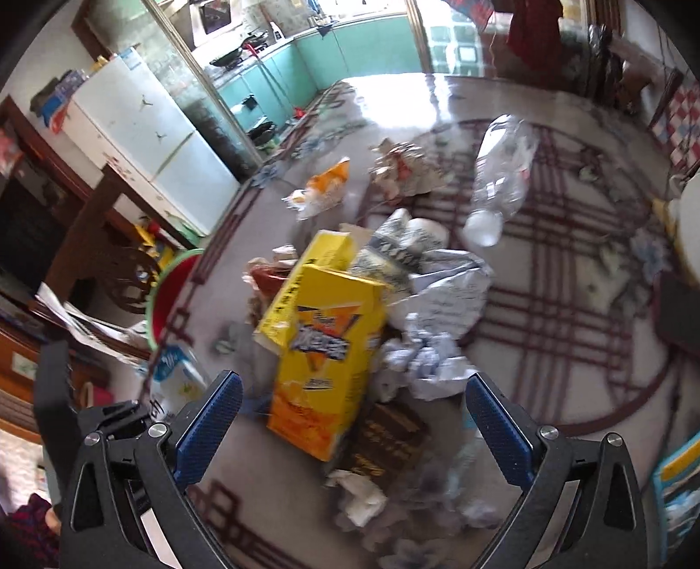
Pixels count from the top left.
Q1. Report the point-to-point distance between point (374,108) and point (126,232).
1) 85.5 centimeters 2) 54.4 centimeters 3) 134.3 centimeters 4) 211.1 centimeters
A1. 4

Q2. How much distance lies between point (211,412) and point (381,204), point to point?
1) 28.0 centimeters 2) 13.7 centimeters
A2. 1

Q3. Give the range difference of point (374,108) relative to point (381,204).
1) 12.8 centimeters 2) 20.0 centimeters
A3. 1

